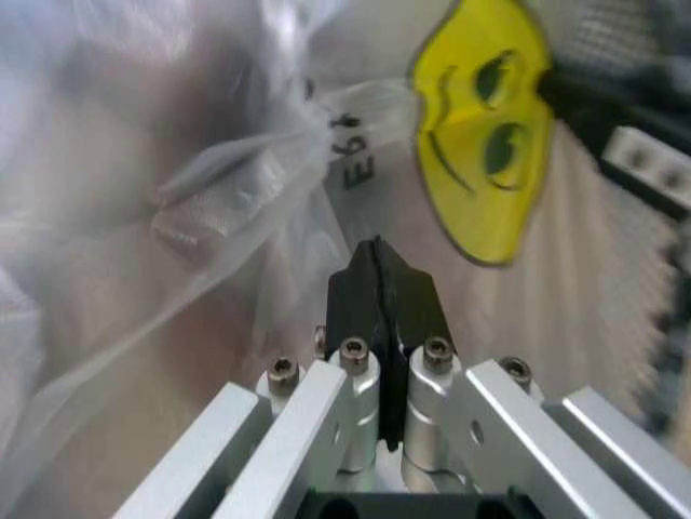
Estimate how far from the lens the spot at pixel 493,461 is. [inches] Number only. 2.7
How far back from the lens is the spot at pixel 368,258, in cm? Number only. 12.1
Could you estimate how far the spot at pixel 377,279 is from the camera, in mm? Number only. 114
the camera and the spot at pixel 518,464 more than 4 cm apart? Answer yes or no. yes
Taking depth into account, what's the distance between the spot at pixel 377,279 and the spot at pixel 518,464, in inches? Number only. 2.4
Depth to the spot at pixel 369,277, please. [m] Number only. 0.114
